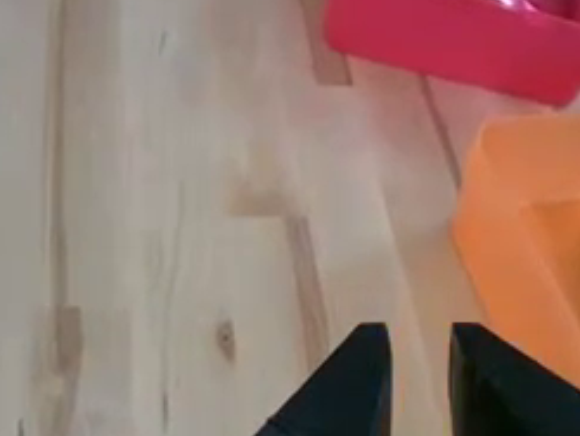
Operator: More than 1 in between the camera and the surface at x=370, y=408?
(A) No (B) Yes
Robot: (B) Yes
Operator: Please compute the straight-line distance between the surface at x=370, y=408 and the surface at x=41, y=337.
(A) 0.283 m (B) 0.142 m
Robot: (A) 0.283 m
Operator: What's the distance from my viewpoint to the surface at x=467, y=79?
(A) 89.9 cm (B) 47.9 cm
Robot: (B) 47.9 cm
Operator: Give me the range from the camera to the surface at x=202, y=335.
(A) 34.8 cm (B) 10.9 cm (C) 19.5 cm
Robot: (A) 34.8 cm
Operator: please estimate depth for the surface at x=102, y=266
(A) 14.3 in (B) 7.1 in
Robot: (A) 14.3 in
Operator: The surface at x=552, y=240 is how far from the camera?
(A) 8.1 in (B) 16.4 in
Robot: (B) 16.4 in
